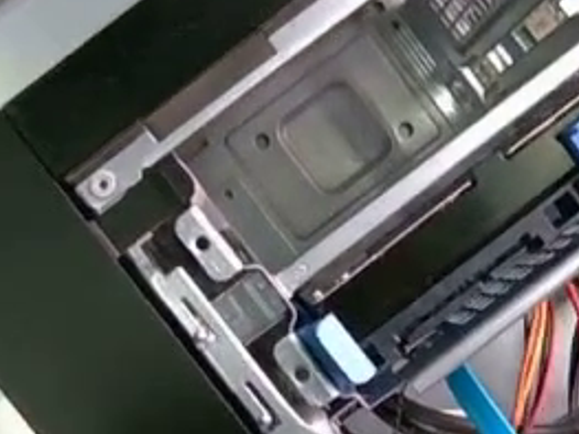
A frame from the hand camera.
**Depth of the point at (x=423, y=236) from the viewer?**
Somewhere near 20.0cm.

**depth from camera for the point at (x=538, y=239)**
It's 19.8cm away.

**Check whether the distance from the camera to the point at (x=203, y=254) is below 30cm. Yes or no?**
yes

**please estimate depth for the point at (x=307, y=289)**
Roughly 19.7cm from the viewpoint.

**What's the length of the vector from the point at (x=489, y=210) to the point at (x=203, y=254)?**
It's about 6.6cm.

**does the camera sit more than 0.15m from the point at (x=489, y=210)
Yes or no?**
yes

